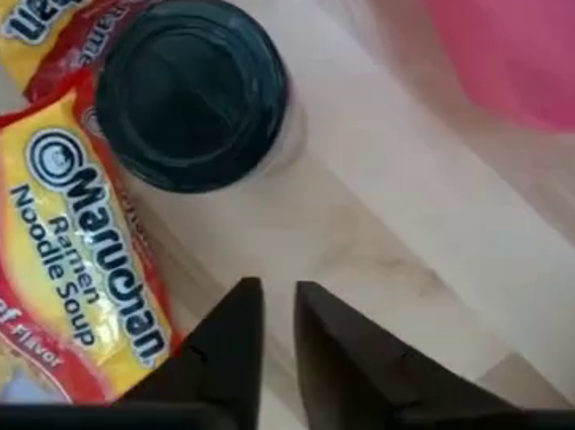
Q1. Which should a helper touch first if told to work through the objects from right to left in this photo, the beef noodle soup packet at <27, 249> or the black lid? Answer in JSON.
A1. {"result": "the black lid"}

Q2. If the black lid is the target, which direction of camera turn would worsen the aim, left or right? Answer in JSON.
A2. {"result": "right"}

